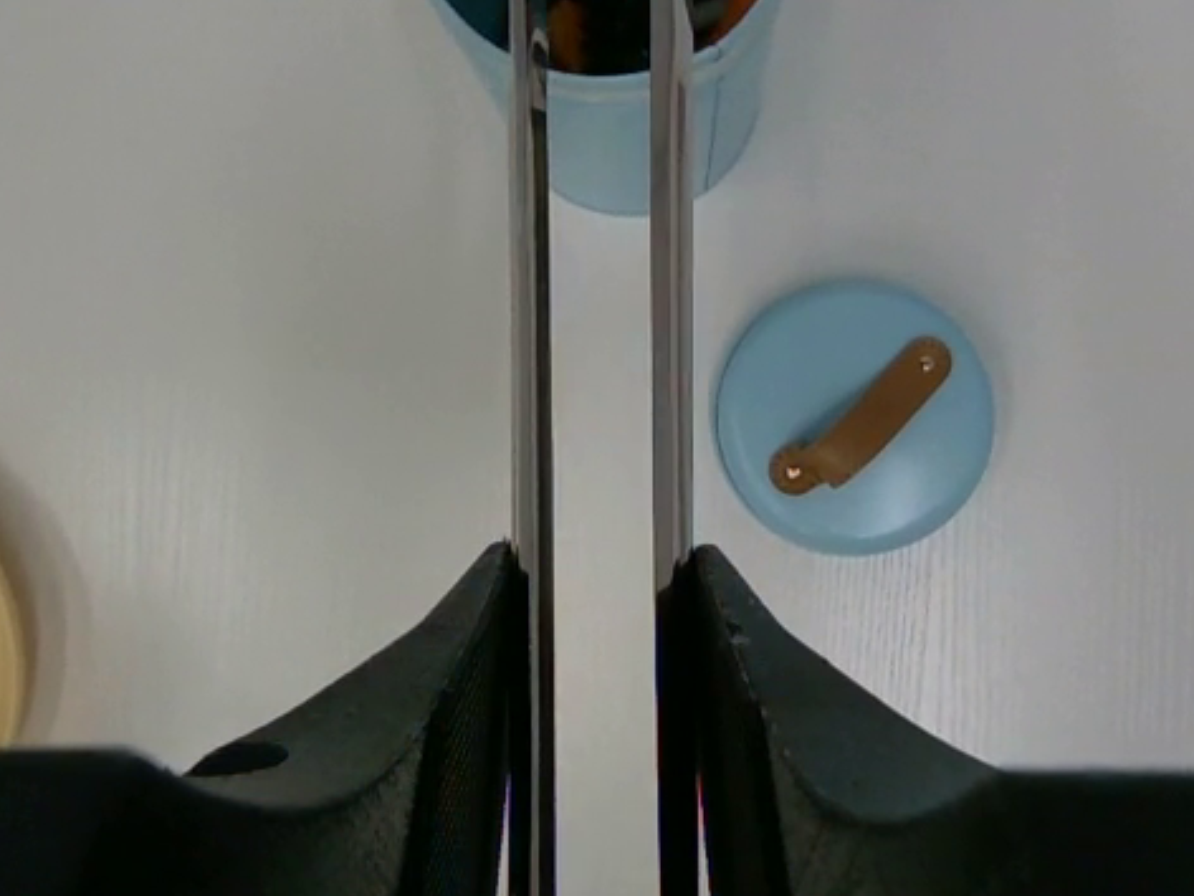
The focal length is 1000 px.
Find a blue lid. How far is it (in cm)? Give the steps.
Position in the image: (810, 355)
Endpoints: (717, 417), (992, 417)
Apparent size = 992 − 717 = 275 px
Real size ≈ 10.5 cm
Distance from the camera = focal length × real size ÷ apparent size = 1000 × 10.5 ÷ 275 = 38.2 cm
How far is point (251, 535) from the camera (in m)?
0.41
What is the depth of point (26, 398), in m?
0.42
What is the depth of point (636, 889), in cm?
40.4
